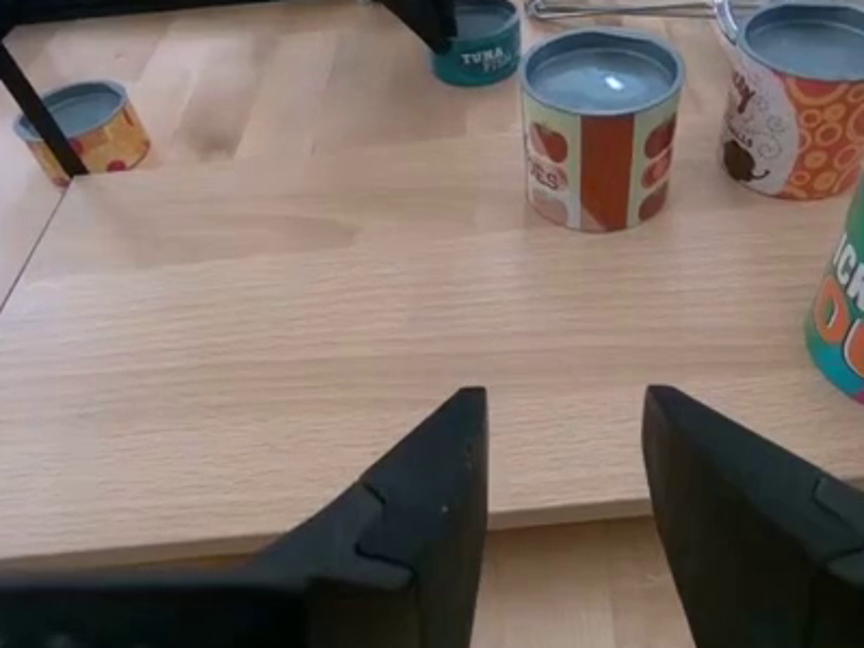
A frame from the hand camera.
**If this photo were flipped vertically, which side of the green-and-red labelled can near [605, 74] would the red-patterned can near [821, 53] appear on, left or right?**
right

**If the green-and-red labelled can near [605, 74] and the red-patterned can near [821, 53] were packed into a tray keeping their left-to-right order from the photo, which end would the red-patterned can near [821, 53] go in, right or left?**
right

